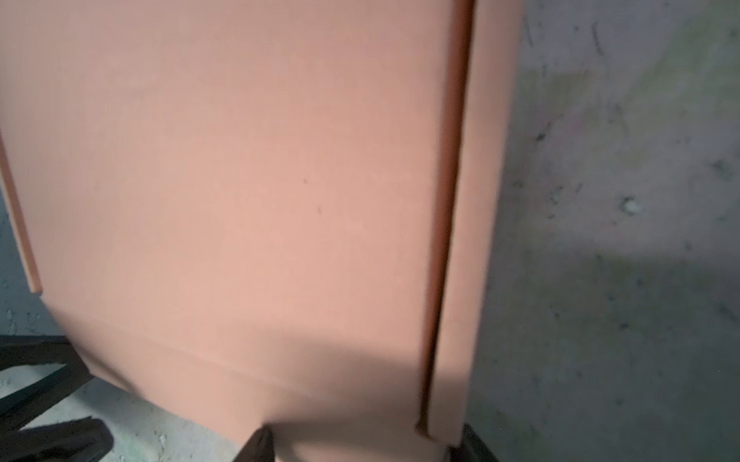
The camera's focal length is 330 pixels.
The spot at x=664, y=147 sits 0.091m from the camera.
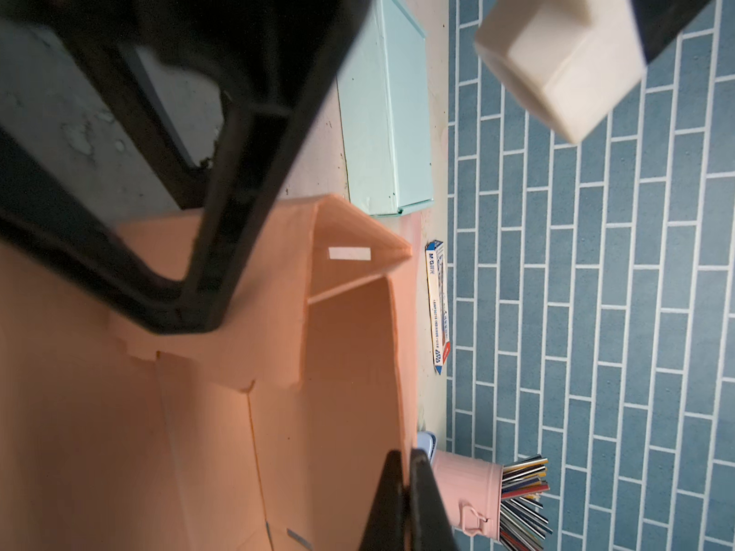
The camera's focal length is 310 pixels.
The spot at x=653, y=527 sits 0.465m from the camera.
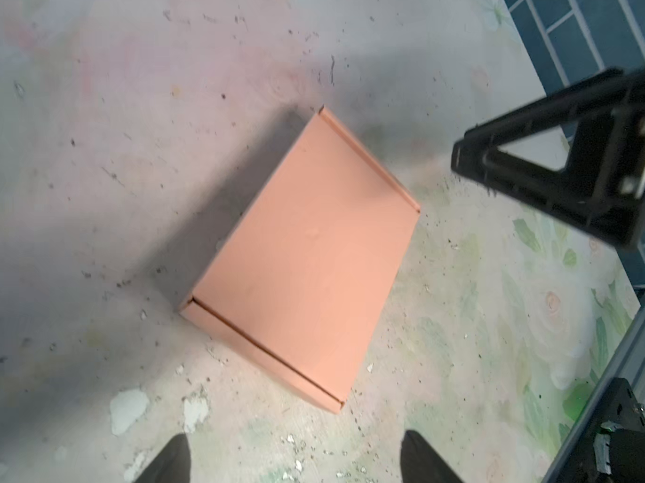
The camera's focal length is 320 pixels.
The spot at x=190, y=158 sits 0.209m from the camera.
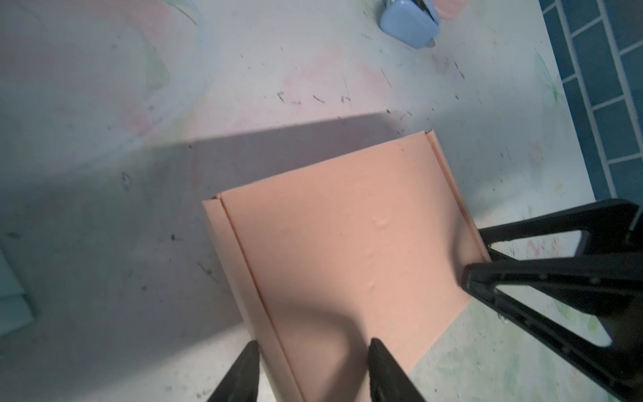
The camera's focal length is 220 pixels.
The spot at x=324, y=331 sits 0.093m from the camera.
